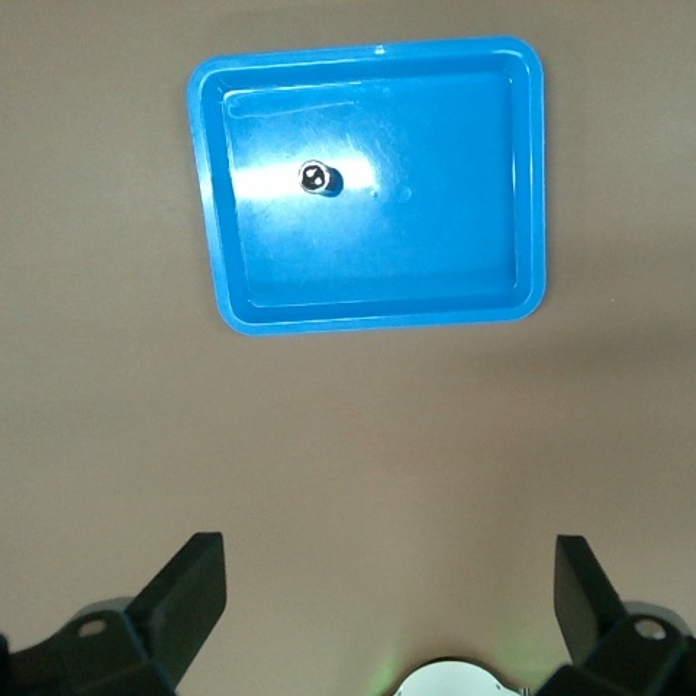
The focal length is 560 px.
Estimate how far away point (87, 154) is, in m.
0.559
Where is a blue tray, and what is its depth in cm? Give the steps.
Pixel: (370, 174)
Opposite edges: (202, 199), (543, 175)
Size in pixels = sqrt((543 - 202)^2 + (199 - 175)^2) = 342 px
Physical size: about 33.2 cm
Depth = focal length * physical size / size in pixels = 560 * 33.2 / 342 = 54.4 cm
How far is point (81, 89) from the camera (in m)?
0.544
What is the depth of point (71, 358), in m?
0.610
